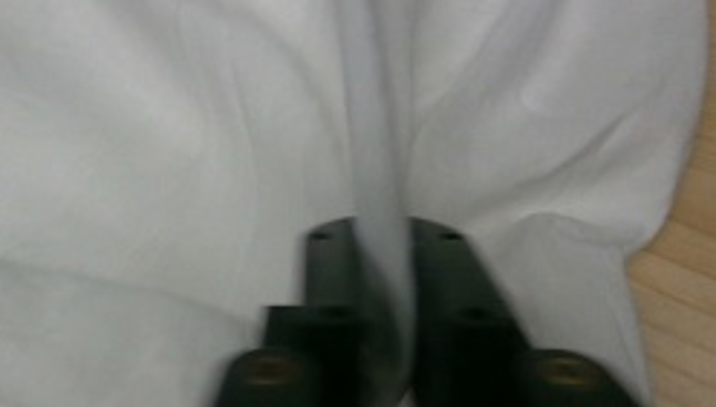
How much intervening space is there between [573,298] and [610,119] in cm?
5.9

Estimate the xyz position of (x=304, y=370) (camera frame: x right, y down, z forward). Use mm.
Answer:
(-6, 19, 71)

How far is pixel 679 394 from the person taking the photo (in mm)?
144

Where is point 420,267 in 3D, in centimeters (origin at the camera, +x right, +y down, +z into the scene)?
(0.9, 1.0, 9.4)

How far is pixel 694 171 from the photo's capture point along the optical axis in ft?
0.566

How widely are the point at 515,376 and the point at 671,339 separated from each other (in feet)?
0.310

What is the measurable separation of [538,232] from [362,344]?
87 mm

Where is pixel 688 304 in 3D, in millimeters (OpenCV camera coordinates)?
(78, 24, 153)

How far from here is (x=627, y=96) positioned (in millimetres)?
178

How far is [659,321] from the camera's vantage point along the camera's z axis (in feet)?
0.490

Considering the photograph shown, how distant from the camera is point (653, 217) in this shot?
161 mm

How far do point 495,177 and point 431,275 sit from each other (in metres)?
0.081

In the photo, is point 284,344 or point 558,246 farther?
point 558,246

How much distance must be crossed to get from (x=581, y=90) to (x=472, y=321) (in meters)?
0.121

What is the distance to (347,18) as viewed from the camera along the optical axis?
17.1 centimetres

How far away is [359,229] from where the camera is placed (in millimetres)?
113

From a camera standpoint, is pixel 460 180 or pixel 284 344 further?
pixel 460 180

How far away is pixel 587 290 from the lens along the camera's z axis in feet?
0.465

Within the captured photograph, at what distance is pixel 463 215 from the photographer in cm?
15.7

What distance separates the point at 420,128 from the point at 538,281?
0.053m
